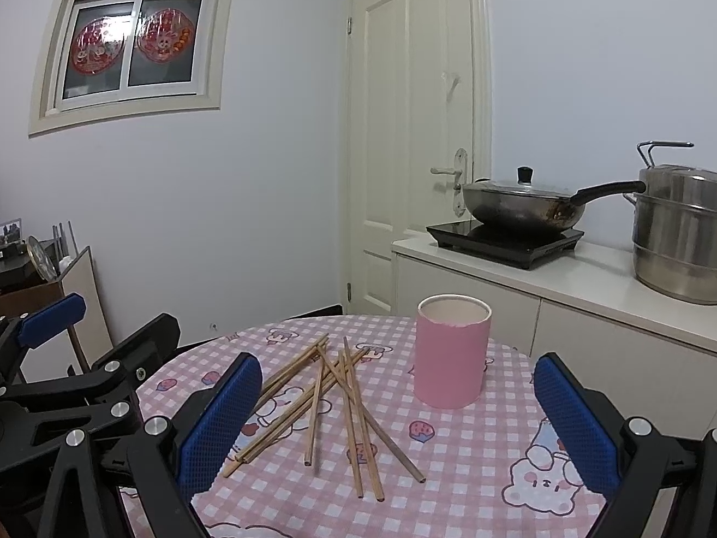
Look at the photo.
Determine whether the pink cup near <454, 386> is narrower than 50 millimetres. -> no
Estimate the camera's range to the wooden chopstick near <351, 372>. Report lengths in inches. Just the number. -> 15.9
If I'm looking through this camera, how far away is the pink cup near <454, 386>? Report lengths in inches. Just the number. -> 13.2
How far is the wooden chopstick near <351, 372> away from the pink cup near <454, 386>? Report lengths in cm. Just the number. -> 13.7
